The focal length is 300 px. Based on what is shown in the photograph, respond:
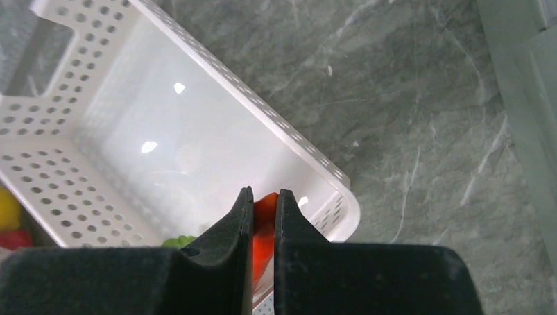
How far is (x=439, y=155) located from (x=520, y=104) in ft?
0.218

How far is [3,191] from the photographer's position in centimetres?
37.5

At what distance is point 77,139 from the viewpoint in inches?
13.82

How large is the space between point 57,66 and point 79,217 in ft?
0.470

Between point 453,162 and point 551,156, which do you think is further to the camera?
point 453,162

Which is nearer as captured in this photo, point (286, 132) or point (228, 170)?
point (286, 132)

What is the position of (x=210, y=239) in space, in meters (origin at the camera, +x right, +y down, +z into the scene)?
(-0.019, 0.023, 0.083)

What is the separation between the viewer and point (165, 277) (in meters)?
0.031

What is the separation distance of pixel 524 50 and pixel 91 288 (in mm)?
179

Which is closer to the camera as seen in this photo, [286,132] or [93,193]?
[286,132]

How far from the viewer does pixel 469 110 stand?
0.233 meters

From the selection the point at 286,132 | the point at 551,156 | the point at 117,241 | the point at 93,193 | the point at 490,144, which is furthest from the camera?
the point at 93,193

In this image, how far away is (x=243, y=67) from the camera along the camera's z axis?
283mm

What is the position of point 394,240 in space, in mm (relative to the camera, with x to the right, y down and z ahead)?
(101, 73, 261)

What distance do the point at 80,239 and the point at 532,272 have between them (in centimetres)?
38.2

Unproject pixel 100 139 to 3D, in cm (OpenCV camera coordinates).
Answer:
(-20.0, -2.0, 34.0)

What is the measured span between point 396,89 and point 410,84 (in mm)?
12

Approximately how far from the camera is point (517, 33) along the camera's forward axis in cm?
16.1

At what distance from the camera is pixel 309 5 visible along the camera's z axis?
259 mm

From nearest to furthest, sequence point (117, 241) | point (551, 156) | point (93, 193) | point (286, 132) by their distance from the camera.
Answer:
point (551, 156), point (286, 132), point (117, 241), point (93, 193)

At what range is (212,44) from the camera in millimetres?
290

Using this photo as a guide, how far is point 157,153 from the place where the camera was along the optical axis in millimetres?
319

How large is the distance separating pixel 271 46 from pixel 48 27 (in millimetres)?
188
